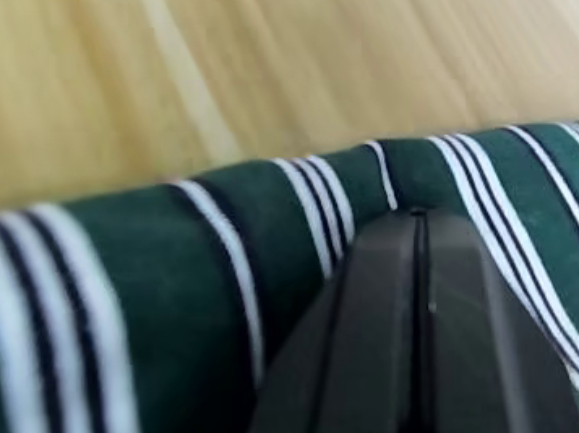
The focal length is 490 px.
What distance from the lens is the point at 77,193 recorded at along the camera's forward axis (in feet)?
0.30

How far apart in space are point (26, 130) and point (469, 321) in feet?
0.26

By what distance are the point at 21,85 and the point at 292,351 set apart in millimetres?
67

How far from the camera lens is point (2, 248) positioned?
0.08 metres

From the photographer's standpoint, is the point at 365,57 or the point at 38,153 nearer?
the point at 38,153

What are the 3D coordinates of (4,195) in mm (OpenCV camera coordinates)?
(-44, -4, 86)

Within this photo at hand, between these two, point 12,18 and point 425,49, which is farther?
point 425,49

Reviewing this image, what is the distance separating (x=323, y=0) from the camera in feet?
0.41

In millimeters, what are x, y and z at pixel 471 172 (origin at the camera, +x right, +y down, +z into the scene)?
(41, -10, 107)

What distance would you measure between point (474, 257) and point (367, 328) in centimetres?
2.0

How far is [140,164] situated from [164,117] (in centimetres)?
1.1

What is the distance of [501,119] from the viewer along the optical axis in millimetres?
129

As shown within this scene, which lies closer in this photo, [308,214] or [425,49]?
[308,214]

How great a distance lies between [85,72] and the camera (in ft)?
0.32

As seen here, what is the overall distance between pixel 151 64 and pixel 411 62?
0.213 feet

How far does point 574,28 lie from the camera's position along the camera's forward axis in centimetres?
16.4

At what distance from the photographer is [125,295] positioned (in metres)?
0.08

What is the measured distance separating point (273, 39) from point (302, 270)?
59 mm

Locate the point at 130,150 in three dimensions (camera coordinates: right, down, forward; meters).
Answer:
(-0.028, -0.012, 0.095)

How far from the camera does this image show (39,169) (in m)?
0.09

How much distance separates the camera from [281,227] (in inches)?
3.44
